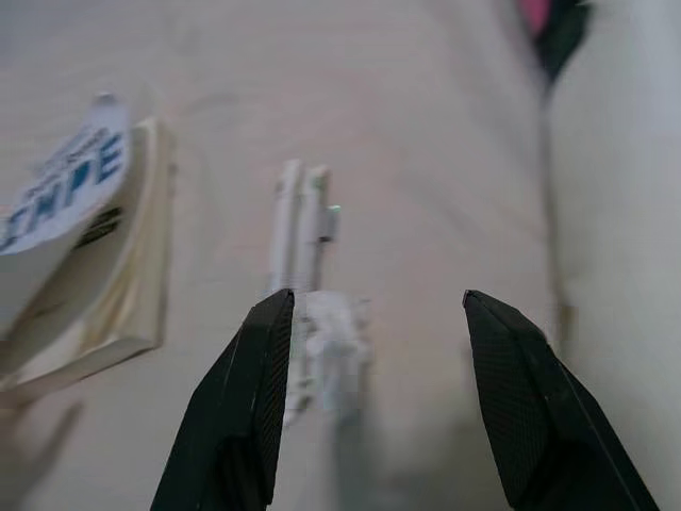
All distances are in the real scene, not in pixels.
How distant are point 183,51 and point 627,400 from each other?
46.3 centimetres

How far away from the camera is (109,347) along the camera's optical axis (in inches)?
8.68

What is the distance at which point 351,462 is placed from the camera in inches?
6.38

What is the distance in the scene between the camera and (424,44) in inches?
11.53

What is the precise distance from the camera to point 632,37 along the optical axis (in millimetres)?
171

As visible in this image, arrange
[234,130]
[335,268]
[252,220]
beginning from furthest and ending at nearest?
[234,130] > [252,220] > [335,268]

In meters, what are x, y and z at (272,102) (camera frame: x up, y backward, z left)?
(0.111, -0.321, 0.050)

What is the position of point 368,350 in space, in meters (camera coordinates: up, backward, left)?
(-0.041, -0.182, -0.012)

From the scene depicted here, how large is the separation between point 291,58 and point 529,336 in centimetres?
32.6

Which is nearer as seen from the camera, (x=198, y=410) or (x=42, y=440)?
(x=198, y=410)

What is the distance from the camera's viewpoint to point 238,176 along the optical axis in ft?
0.934

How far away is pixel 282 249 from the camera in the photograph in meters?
0.224

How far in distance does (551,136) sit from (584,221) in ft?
0.195

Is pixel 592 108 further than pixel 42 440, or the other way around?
pixel 42 440

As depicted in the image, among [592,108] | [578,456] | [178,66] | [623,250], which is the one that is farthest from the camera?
[178,66]

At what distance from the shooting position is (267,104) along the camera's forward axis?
0.321 m

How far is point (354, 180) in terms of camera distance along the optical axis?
24.3cm

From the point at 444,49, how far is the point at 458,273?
0.558 feet

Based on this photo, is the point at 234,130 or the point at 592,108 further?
the point at 234,130

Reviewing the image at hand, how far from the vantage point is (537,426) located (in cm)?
7.1

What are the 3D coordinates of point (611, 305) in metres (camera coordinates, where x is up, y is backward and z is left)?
(-0.016, -0.134, -0.084)

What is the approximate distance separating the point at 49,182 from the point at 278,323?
33.4 centimetres

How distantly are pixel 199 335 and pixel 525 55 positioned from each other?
23.8 centimetres
